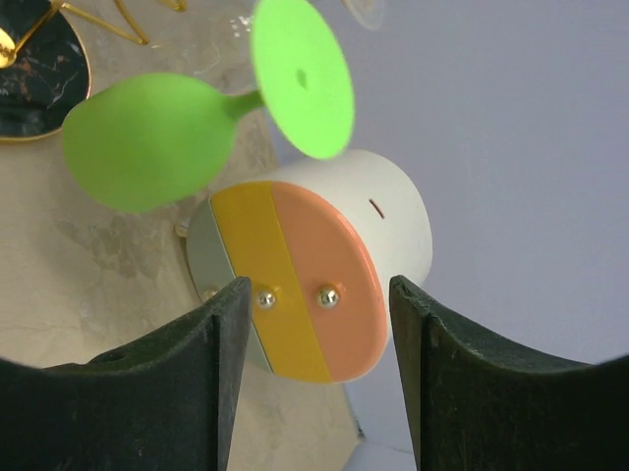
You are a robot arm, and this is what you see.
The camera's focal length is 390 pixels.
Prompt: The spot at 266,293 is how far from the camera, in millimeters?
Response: 383 mm

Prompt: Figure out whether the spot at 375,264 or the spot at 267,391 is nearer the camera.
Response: The spot at 375,264

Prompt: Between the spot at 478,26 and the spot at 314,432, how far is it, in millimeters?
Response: 640 mm

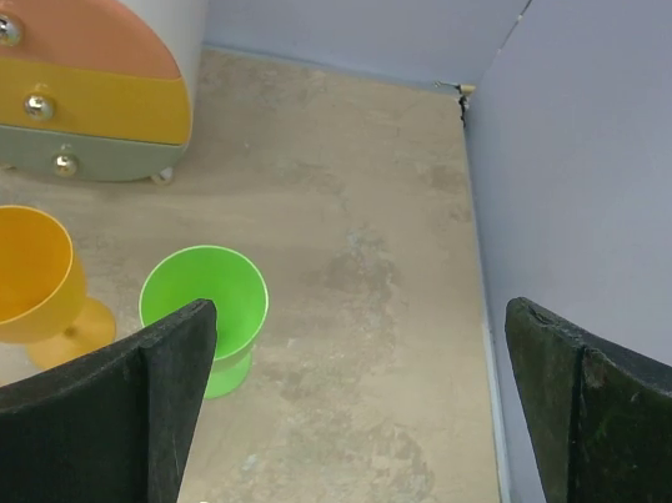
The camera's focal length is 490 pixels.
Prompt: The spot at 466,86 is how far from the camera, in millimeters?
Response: 730 mm

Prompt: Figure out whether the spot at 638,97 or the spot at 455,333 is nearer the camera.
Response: The spot at 638,97

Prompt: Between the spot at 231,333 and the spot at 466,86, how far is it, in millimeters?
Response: 527 mm

